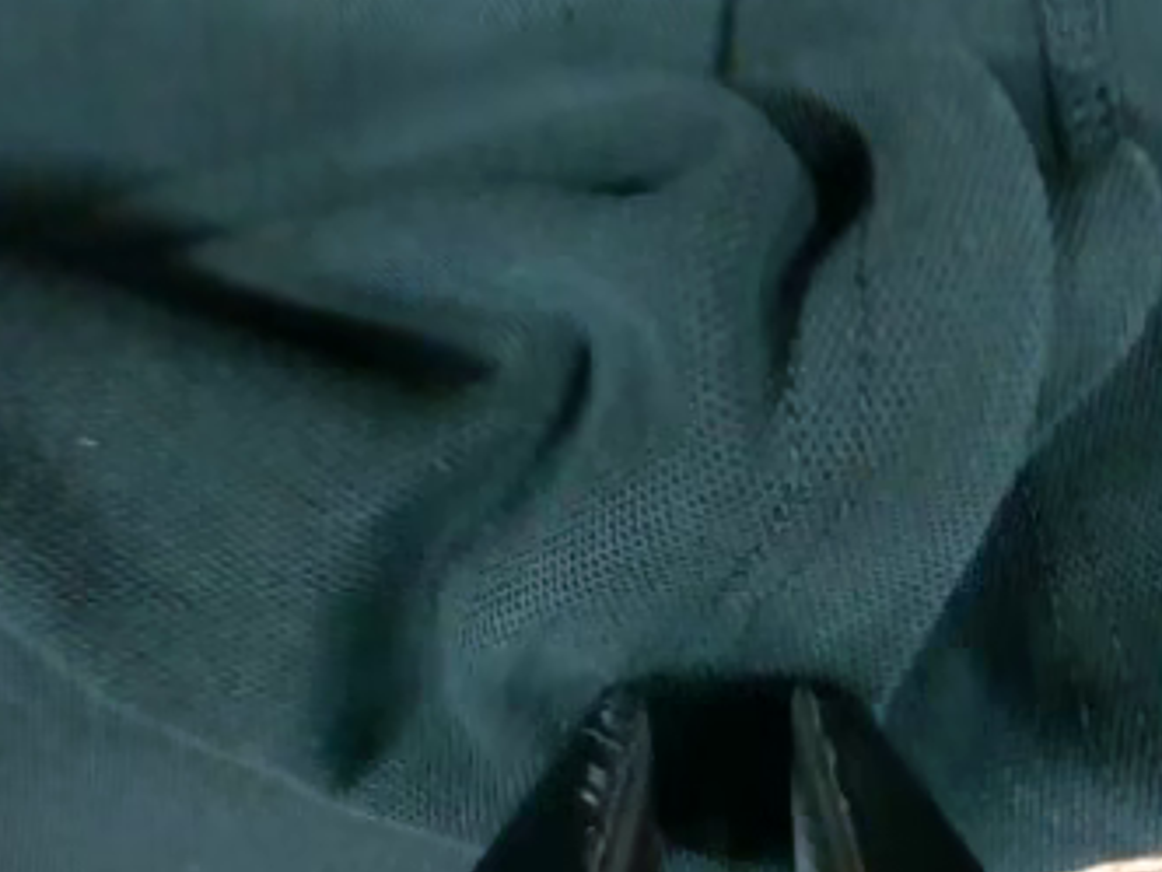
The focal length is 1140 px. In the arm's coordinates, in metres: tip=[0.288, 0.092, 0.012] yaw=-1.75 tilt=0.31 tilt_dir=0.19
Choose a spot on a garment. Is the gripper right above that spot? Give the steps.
Garment: at (467, 236)
Spot straight below the gripper: (758, 692)
Gap right in the picture ≈ -0.029 m
Gap up in the picture ≈ 0.041 m
Picture right, in the arm's axes = (cos(yaw), sin(yaw)) = (cos(-1.75), sin(-1.75)) = (-0.178, -0.984)
Picture up, in the arm's axes = (-sin(yaw), cos(yaw)) = (0.984, -0.178)
Move = gap right * picture right + gap up * picture up = -0.029 * (-0.178, -0.984) + 0.041 * (0.984, -0.178) = (0.046, 0.021) m
Target = tip + move = (0.288, 0.092) + (0.046, 0.021) = (0.334, 0.113) m
Length of the move = sqrt(0.046^2 + 0.021^2) = 0.051 m
Lined up (within 0.02 m)? 0.051 >= 0.02, so no
